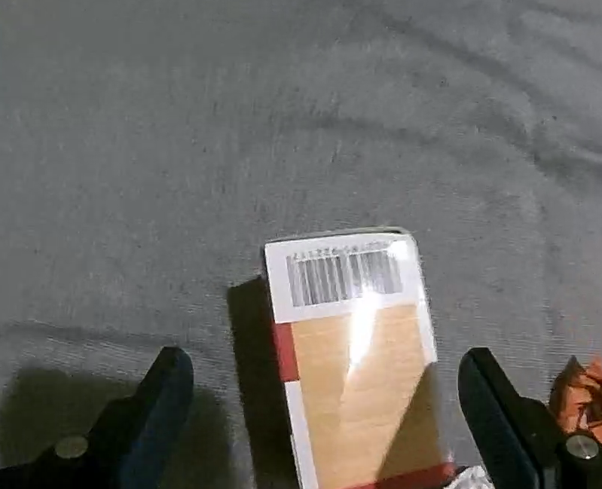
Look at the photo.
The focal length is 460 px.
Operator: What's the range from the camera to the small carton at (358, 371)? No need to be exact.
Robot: I'd estimate 13 cm.
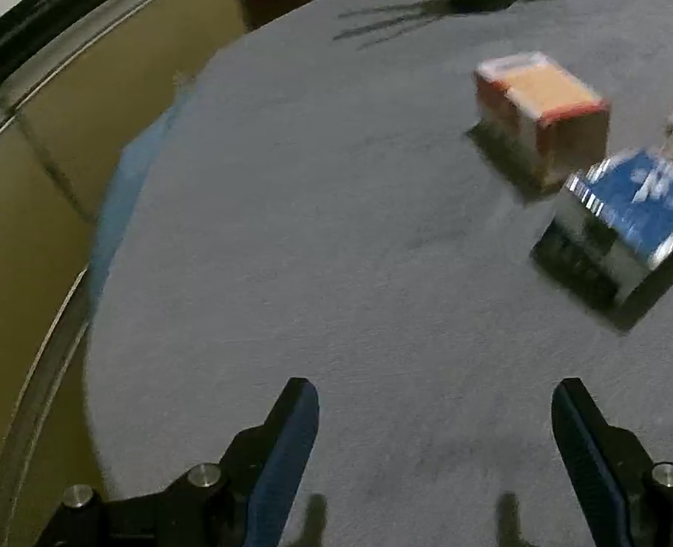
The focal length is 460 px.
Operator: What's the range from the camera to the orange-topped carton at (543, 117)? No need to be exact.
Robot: I'd estimate 20 cm.
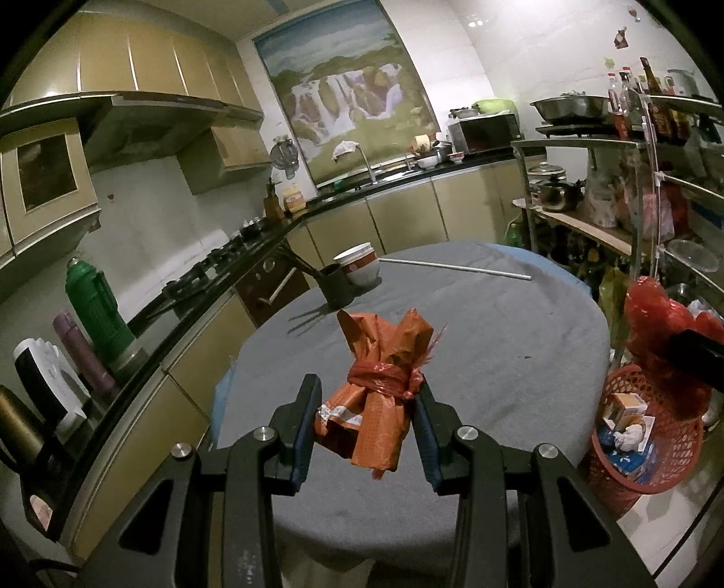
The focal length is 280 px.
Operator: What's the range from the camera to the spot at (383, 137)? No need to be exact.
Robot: I'd estimate 190 cm.
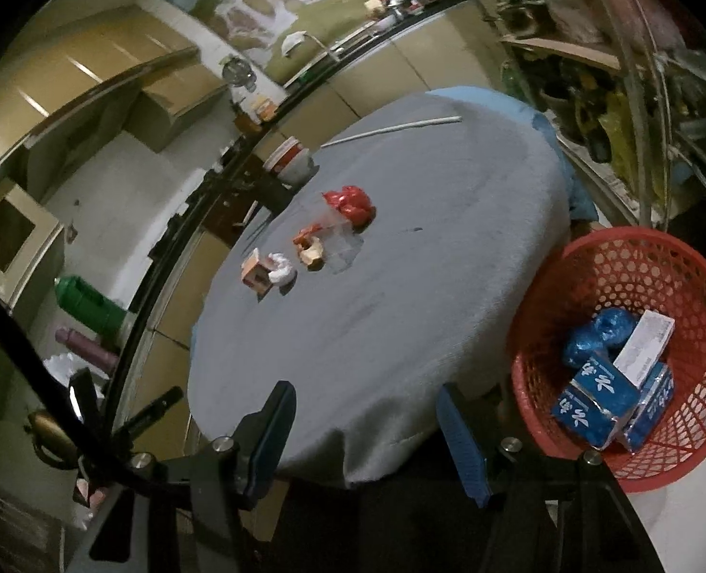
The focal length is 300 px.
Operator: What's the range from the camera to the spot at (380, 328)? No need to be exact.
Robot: I'd estimate 27 cm.
